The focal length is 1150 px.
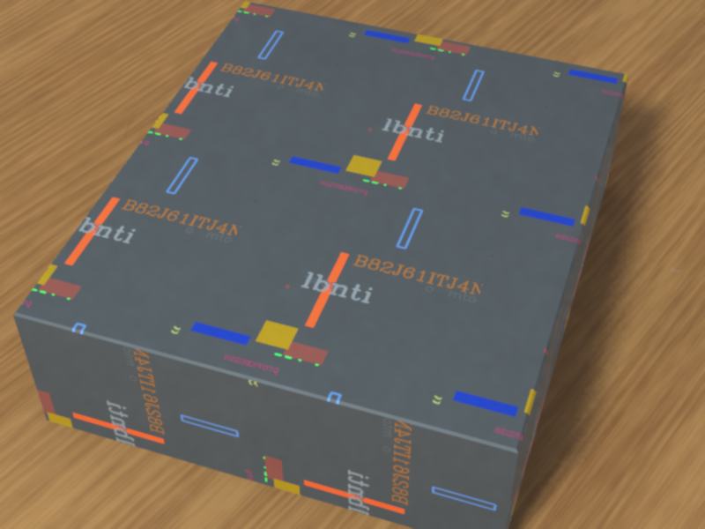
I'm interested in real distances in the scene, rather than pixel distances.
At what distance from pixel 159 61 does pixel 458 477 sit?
306mm

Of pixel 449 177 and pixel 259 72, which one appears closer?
pixel 449 177

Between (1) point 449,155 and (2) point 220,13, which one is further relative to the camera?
(2) point 220,13

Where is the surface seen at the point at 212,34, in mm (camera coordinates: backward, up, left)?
(-594, 119, 72)

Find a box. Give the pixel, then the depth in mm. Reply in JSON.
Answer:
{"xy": [337, 267], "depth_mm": 394}

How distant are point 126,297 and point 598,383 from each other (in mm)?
178

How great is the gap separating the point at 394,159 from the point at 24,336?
14.9cm

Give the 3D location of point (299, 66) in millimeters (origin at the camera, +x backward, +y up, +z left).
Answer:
(-475, 82, 22)

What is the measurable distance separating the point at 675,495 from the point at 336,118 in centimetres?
18.9

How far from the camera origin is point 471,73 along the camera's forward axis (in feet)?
1.545

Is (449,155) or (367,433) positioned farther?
(449,155)

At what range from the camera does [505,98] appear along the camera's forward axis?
0.459 metres

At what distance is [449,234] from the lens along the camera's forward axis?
0.405m

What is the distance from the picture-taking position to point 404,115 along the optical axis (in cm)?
45.2

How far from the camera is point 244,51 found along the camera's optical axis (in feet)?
1.583

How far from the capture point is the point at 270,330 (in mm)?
374

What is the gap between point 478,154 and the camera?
1.427ft

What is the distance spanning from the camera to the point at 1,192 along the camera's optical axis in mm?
509
